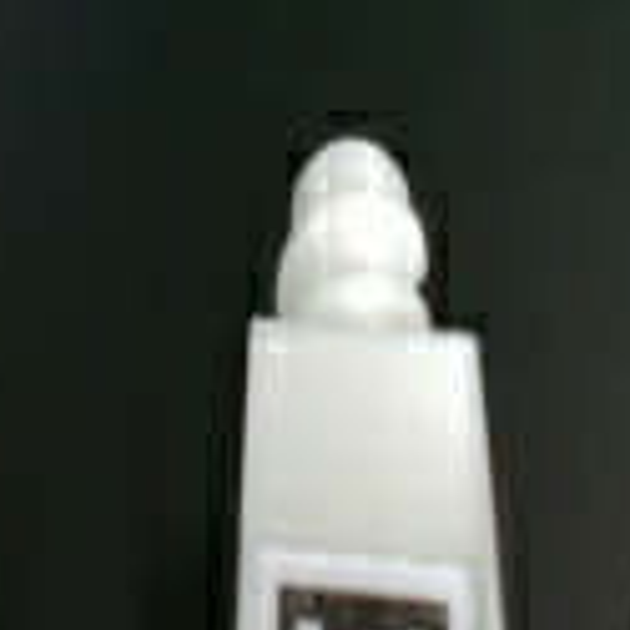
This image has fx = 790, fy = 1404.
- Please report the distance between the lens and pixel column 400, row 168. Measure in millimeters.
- 164mm
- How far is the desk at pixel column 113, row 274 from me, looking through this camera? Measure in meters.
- 0.150m
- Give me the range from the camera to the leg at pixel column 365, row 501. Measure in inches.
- 3.8in
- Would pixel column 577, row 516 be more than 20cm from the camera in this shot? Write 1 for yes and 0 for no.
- 0
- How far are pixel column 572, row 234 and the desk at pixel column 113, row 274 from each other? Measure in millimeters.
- 89mm
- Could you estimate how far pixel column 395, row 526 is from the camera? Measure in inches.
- 3.8in
